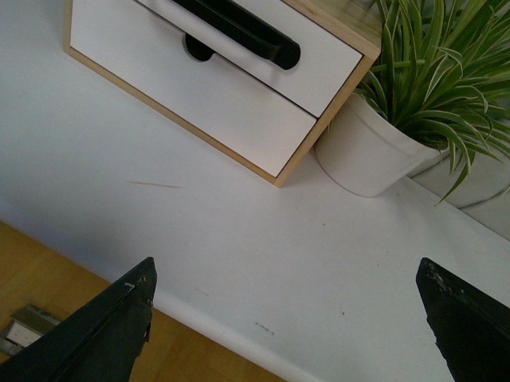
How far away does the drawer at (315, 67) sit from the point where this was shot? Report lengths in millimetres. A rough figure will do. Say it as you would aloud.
three hundred twenty-four millimetres
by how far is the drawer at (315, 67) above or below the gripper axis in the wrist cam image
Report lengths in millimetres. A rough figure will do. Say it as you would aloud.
twenty-one millimetres up
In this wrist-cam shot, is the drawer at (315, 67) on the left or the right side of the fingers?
right
